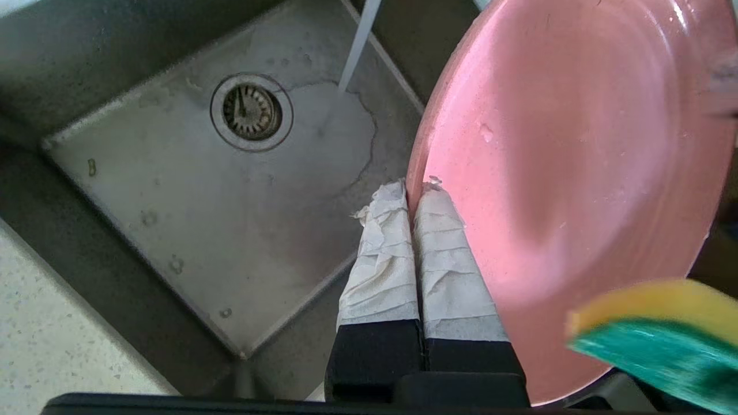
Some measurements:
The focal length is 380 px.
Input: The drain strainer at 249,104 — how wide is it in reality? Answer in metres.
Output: Maybe 0.116 m.
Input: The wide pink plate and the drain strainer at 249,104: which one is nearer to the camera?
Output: The wide pink plate is closer to the camera.
